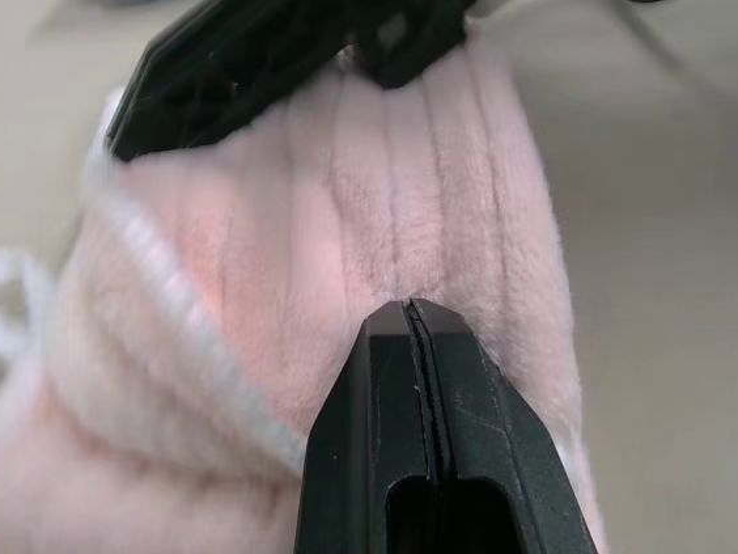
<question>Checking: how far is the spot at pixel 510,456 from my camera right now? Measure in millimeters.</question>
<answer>Somewhere near 61 millimeters.</answer>
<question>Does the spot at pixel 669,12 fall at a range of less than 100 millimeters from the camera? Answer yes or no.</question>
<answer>No</answer>
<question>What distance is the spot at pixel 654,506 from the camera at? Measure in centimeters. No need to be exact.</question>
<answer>8 centimeters or so.</answer>
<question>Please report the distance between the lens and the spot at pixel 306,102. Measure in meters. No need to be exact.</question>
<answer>It's 0.13 meters away.</answer>
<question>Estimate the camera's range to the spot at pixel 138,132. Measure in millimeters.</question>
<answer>The camera is 126 millimeters from the spot at pixel 138,132.</answer>
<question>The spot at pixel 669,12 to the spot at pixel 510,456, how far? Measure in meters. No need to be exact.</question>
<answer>My estimate is 0.21 meters.</answer>
